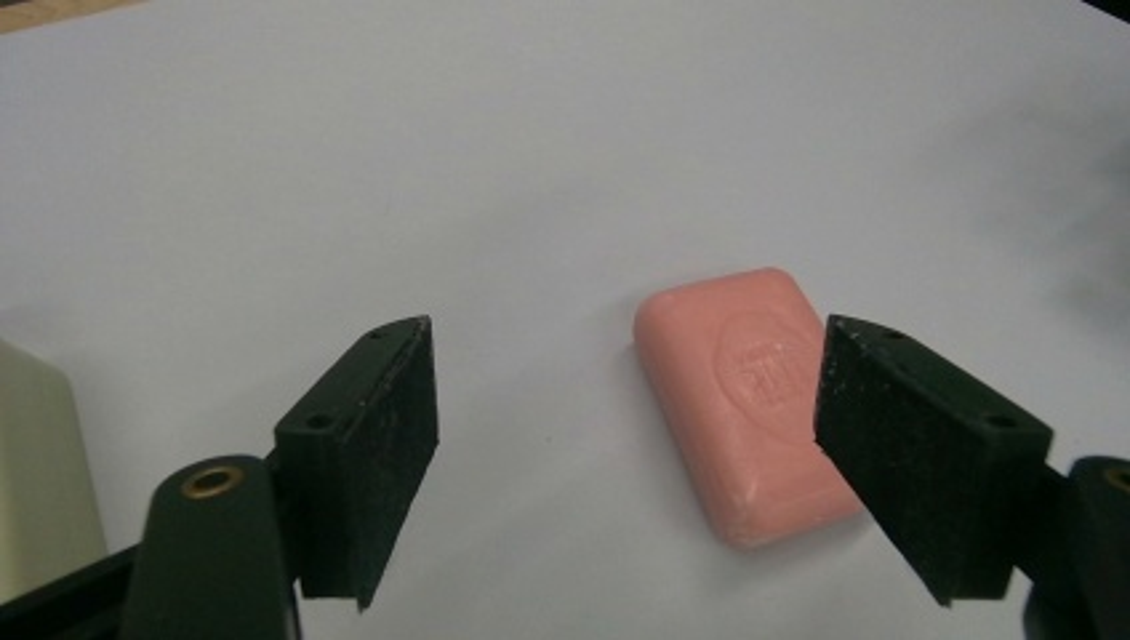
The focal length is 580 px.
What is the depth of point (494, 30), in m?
0.298
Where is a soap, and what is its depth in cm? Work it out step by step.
Position in the image: (747, 401)
Opposite edges: (712, 282), (788, 537)
Size in pixels = √((788 − 712)² + (537 − 282)²) = 266 px
True size ≈ 7.4 cm
Distance from the camera = focal length × true size ÷ size in pixels = 580 × 7.4 ÷ 266 = 16.1 cm
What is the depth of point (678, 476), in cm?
17.1
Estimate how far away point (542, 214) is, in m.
0.227
